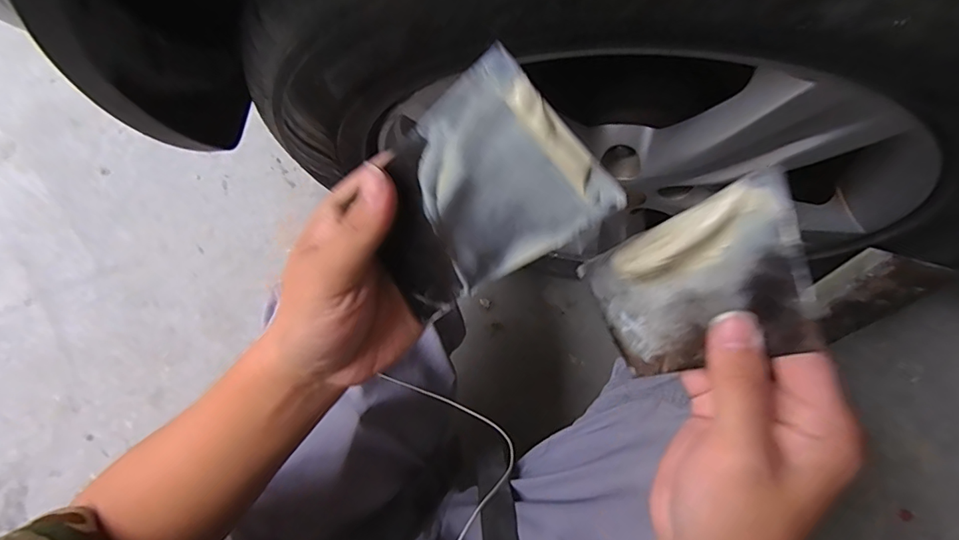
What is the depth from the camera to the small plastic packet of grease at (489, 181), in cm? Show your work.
Edge pixels: (385, 269), (562, 120)
Real size parallel to the image plane ≈ 10.2 cm
Apparent size = √((562 - 385)² + (269 - 120)²) = 231 px
Focal length ≈ 490 px
Distance = focal length × real size / apparent size = 490 × 10.2 / 231 = 21.6 cm
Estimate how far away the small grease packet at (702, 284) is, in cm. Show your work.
Edge pixels: (581, 277), (799, 227)
Real size parallel to the image plane ≈ 10.9 cm
Apparent size = √((799 - 581)² + (277 - 227)²) = 224 px
Distance = focal length × real size / apparent size = 490 × 10.9 / 224 = 23.8 cm
